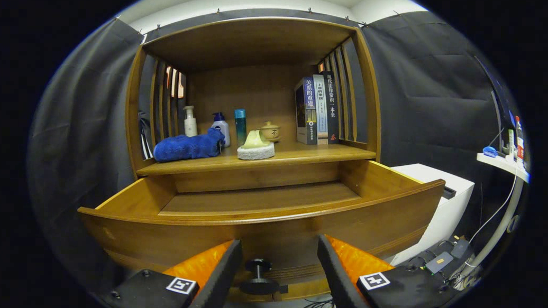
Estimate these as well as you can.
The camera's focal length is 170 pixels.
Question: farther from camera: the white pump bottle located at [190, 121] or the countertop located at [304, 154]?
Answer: white pump bottle

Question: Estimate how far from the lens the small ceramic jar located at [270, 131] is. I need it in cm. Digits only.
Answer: 58.1

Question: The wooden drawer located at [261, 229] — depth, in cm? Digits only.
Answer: 12.6

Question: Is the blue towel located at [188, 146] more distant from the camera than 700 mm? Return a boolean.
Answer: False

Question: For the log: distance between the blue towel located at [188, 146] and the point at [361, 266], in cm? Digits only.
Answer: 39.9

